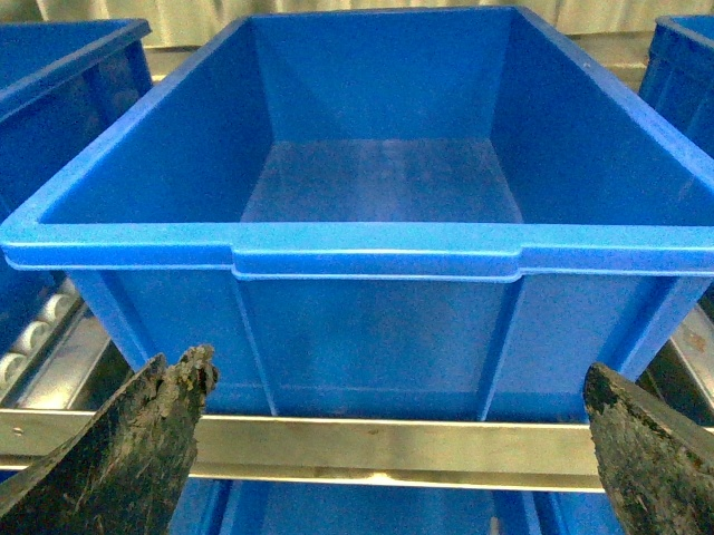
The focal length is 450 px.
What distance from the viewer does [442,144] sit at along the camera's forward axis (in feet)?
2.035

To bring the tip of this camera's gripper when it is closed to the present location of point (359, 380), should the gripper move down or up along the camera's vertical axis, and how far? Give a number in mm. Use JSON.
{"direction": "down", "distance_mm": 41}

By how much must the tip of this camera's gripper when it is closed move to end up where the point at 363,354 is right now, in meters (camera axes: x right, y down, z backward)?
(-0.004, 0.022, -0.141)

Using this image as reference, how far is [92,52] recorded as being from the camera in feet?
1.589

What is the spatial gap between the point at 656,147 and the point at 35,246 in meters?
0.311

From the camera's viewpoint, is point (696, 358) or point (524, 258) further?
point (696, 358)

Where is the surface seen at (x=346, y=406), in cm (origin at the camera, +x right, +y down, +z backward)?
(-0.6, 8.4, -27.9)

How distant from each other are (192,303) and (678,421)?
0.199 meters

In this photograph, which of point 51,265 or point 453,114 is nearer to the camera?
point 51,265

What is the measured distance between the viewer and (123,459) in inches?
2.78

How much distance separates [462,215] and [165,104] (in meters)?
0.316

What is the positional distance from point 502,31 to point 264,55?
30.1cm

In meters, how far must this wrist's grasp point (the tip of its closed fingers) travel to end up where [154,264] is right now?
0.133

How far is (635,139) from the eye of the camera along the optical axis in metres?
0.261

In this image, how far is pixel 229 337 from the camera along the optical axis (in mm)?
237

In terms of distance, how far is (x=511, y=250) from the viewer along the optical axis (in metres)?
0.173

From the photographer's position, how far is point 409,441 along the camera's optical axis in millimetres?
284

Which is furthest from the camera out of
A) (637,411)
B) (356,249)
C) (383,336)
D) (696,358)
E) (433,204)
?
(433,204)

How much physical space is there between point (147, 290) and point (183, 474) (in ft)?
0.480

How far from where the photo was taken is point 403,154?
1.982ft

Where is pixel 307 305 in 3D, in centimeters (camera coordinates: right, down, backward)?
(-2.4, 1.6, -21.4)

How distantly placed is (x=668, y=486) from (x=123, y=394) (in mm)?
96

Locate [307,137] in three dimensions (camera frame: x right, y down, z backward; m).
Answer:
(-0.071, -0.195, -0.640)

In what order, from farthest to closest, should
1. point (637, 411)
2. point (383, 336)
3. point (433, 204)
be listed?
1. point (433, 204)
2. point (383, 336)
3. point (637, 411)

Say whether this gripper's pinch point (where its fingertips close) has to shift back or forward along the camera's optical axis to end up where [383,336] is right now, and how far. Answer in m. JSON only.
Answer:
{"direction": "forward", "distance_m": 0.129}

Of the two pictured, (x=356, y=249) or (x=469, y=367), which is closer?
(x=356, y=249)

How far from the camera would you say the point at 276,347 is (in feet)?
0.783
